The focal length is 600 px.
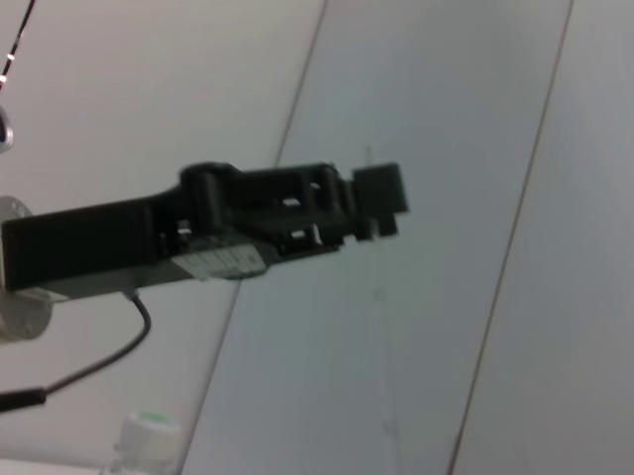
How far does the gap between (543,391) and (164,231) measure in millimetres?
409

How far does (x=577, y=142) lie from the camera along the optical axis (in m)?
0.542

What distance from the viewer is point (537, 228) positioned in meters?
0.542

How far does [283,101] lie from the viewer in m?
0.875

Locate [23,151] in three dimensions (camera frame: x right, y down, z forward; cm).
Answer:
(-34.7, -10.1, 70.0)

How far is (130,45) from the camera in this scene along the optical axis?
2.477 feet

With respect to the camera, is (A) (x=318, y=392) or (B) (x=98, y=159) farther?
(B) (x=98, y=159)

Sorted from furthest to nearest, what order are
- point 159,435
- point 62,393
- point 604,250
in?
point 62,393 → point 604,250 → point 159,435

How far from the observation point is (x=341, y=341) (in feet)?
2.162

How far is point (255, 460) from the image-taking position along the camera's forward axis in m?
0.696

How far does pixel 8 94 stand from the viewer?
68.8 centimetres

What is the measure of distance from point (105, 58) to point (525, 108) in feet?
1.628

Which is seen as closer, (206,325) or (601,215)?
(601,215)

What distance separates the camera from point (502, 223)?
56.6 cm

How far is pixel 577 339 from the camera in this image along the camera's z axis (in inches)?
18.92

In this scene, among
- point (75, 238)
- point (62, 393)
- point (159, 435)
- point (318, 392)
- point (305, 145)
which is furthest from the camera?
point (305, 145)

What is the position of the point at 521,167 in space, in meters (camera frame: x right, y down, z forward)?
(0.188, -0.068, 0.573)

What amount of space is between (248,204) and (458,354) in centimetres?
44.0

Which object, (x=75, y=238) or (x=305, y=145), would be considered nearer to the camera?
(x=75, y=238)

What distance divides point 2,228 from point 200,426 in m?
0.683

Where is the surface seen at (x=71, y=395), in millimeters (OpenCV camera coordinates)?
(-309, 192, 743)

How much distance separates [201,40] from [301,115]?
17.0 centimetres

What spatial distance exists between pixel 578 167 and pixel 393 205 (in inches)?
16.87
